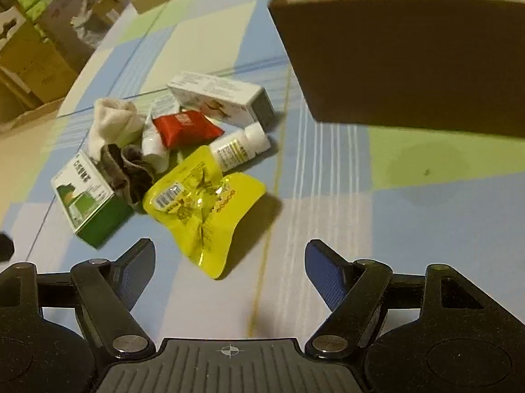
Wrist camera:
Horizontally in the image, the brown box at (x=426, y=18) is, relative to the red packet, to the right.
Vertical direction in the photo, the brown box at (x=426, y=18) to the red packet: down.
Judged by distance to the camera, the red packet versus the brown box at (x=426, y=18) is farther.
